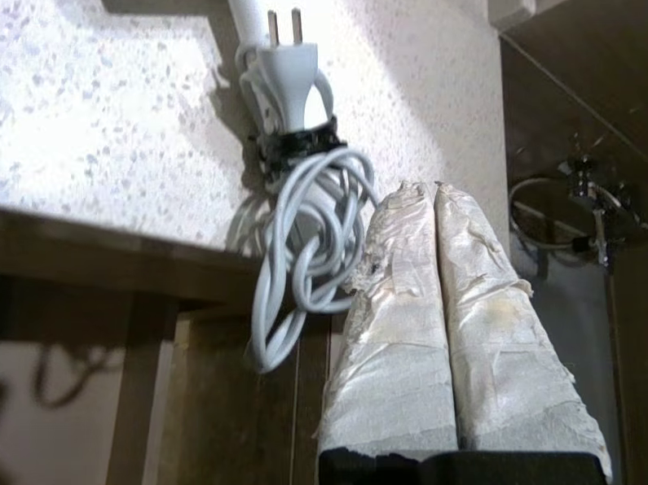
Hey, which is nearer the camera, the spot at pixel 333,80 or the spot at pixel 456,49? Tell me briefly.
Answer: The spot at pixel 333,80, by the look of it.
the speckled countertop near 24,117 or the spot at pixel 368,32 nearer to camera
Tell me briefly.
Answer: The speckled countertop near 24,117 is nearer.
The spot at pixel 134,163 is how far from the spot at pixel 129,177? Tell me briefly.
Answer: About 0.7 cm.
